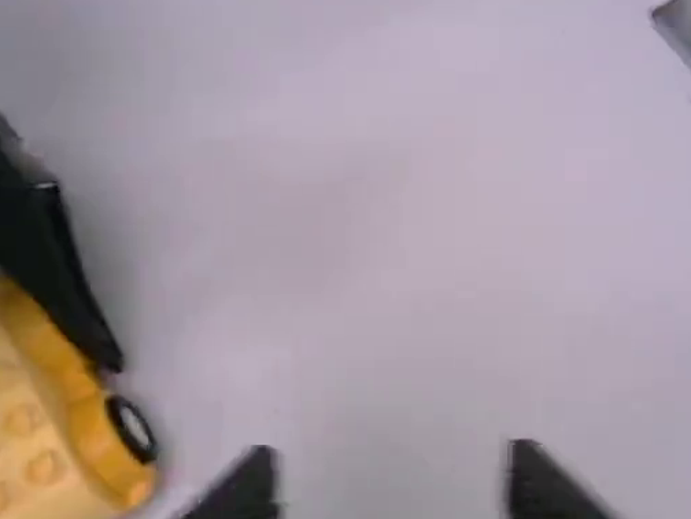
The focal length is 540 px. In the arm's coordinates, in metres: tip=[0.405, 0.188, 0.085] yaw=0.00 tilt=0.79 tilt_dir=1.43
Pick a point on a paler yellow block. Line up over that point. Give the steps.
Paler yellow block: pixel (52, 453)
Spot straight below the gripper: (354, 465)
Error right in the image ~ -0.096 m
Error up in the image ~ 0.004 m
Image right, in the arm's axes = (cos(yaw), sin(yaw)) = (cos(0.00), sin(0.00)) = (1.000, 0.000)
Image up, in the arm's axes = (-sin(yaw), cos(yaw)) = (0.000, 1.000)
Move = error right * image right + error up * image up = -0.096 * (1.000, 0.000) + 0.004 * (0.000, 1.000) = (-0.096, 0.004) m
New position = tip + move = (0.405, 0.188) + (-0.096, 0.004) = (0.309, 0.192) m
Distance to move = sqrt((-0.096)**2 + 0.004**2) = 0.096 m
Already lined up (within 0.02 m)? 0.096 >= 0.02, so no
